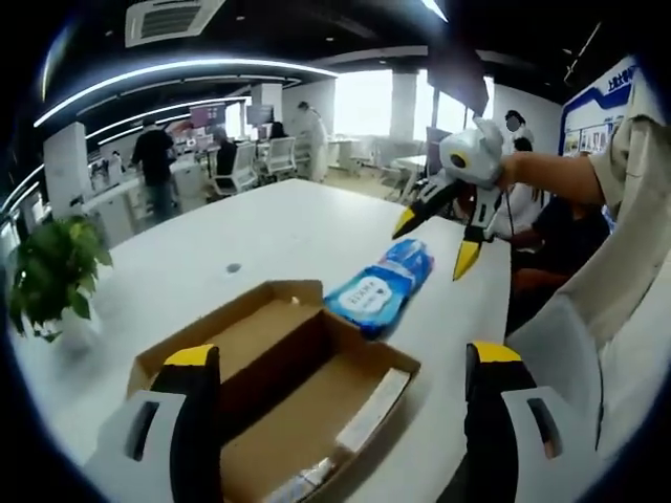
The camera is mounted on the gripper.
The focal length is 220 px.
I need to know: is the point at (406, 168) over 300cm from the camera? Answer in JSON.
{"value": false}
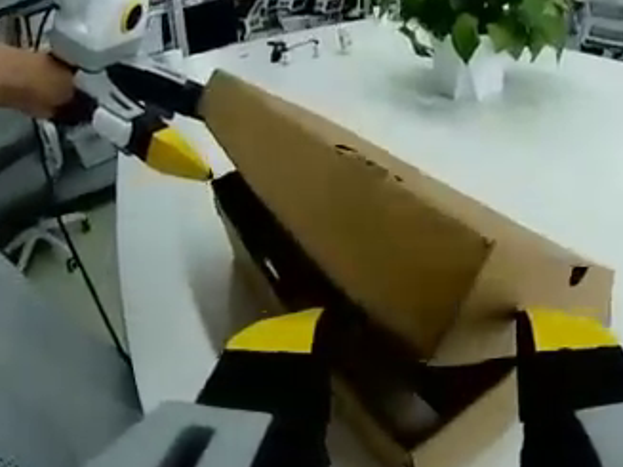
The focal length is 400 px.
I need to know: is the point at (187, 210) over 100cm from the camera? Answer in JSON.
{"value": false}
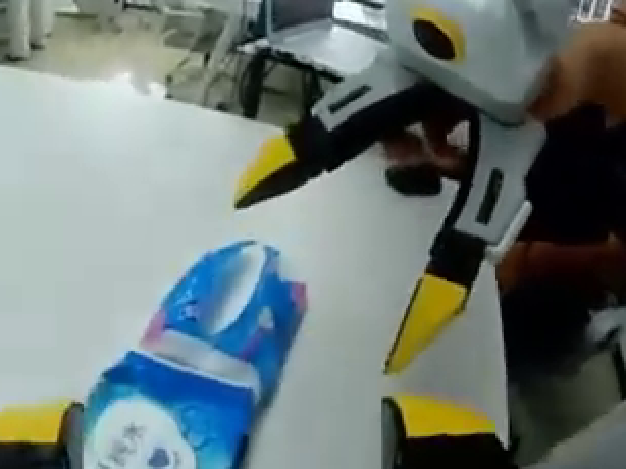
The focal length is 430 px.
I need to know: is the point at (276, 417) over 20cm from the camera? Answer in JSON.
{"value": true}
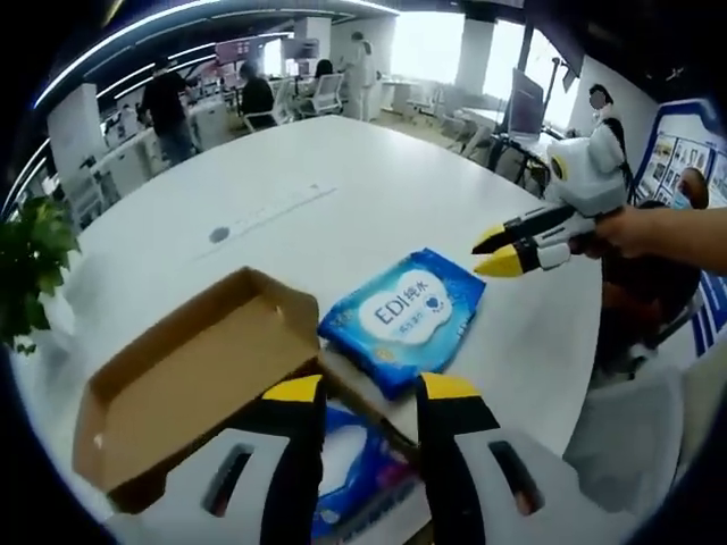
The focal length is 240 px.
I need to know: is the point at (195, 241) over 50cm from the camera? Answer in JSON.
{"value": false}
